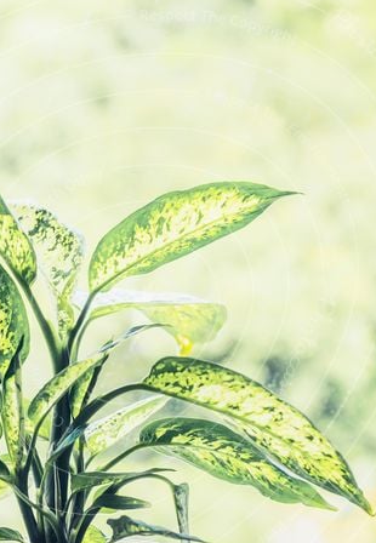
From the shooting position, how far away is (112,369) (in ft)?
2.75

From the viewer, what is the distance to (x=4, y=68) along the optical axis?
0.89 metres

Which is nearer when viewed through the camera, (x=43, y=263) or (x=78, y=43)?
(x=43, y=263)

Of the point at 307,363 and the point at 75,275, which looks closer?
the point at 75,275

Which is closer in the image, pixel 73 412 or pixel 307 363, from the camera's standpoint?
pixel 73 412

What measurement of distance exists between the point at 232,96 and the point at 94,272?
30 cm

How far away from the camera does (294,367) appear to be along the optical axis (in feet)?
2.82

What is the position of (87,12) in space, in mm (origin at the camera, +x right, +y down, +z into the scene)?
(-94, -240, 900)

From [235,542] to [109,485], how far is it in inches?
8.7

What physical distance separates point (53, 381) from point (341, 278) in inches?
14.2

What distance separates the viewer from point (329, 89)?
2.91 feet

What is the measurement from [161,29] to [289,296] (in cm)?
28

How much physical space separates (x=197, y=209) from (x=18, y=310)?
0.45ft

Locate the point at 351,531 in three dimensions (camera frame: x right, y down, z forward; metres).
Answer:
(0.15, 0.24, 0.85)

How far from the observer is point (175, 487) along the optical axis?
62 cm

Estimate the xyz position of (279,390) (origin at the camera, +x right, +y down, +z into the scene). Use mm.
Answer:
(83, 109, 858)

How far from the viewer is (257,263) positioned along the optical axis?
87cm

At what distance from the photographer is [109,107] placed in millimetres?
885

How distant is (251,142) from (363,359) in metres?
0.22

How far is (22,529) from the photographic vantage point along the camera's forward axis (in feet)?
2.80

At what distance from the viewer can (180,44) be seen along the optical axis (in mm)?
897
